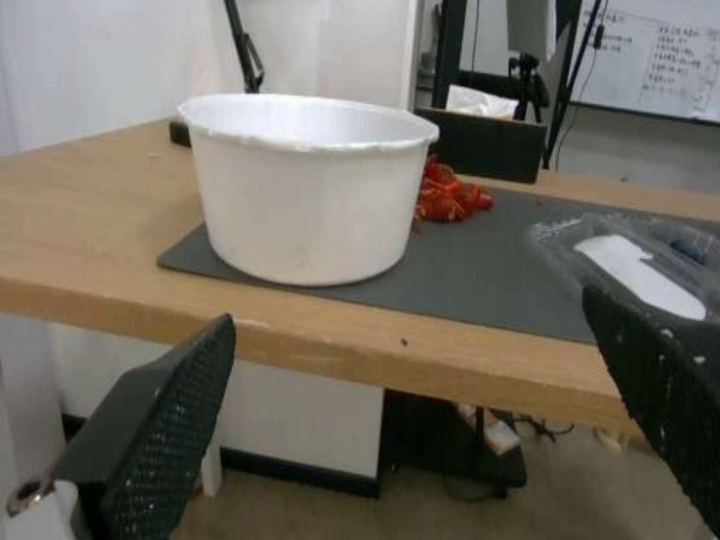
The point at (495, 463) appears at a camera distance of 1.23 meters.
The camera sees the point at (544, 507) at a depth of 1.21 meters.
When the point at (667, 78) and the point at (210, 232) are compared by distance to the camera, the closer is the point at (210, 232).
